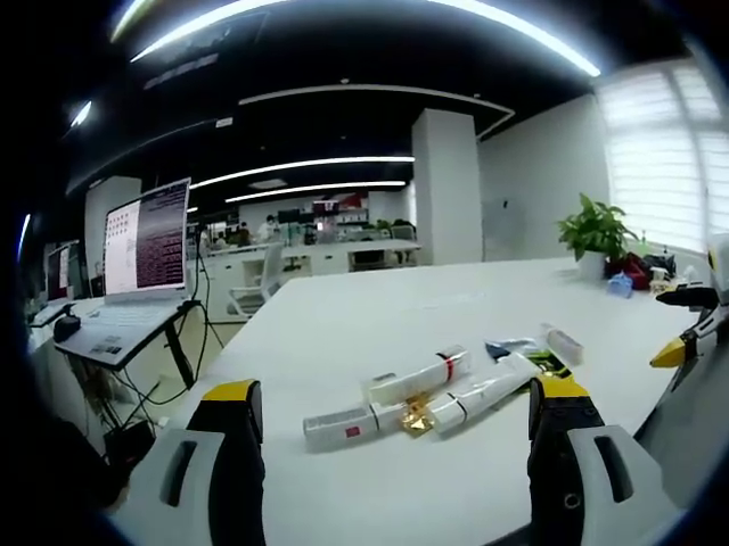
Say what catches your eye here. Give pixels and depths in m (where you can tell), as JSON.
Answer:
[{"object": "white box", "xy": [342, 425], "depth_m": 0.223}, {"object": "small pale tube", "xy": [563, 344], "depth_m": 0.335}, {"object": "laptop", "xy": [142, 245]}, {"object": "dark sachet", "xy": [551, 363], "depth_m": 0.317}, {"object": "long white tube", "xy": [484, 393], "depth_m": 0.255}, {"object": "table", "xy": [342, 330], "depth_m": 0.535}]

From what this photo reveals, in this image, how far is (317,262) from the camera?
239.5cm

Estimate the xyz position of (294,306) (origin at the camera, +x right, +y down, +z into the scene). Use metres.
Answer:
(-0.295, 0.086, 0.714)

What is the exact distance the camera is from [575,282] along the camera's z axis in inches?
30.07

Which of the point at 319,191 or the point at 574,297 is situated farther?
the point at 319,191

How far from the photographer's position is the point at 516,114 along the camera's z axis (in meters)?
2.314

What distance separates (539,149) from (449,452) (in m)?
3.268

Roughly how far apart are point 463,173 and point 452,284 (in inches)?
94.99

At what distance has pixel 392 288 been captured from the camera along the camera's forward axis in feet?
2.864

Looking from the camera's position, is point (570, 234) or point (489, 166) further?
point (489, 166)

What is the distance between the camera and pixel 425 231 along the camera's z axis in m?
3.116

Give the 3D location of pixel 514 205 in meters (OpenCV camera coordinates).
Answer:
(1.745, -1.025, 2.913)

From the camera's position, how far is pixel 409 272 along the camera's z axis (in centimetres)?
111.9

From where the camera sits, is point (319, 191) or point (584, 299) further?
point (319, 191)

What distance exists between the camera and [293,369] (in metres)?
0.379

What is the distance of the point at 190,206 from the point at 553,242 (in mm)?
6407

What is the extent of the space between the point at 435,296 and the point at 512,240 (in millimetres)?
2855

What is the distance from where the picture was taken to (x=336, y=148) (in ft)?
12.885
